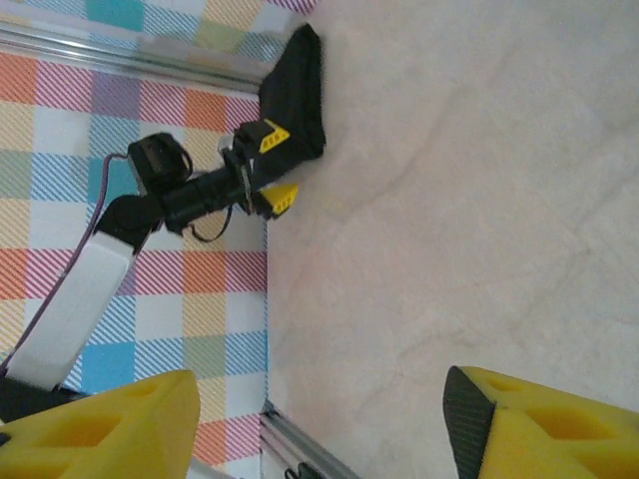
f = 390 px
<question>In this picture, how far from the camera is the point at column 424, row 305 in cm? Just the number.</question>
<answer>40.1</answer>
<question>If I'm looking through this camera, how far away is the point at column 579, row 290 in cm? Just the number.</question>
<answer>26.7</answer>
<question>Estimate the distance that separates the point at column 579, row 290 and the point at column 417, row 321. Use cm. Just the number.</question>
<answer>16.8</answer>
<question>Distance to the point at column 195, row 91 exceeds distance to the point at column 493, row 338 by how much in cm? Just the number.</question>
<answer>51.9</answer>
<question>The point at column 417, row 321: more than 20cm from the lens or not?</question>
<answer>yes</answer>
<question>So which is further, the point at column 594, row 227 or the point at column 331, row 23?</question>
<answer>point at column 331, row 23</answer>
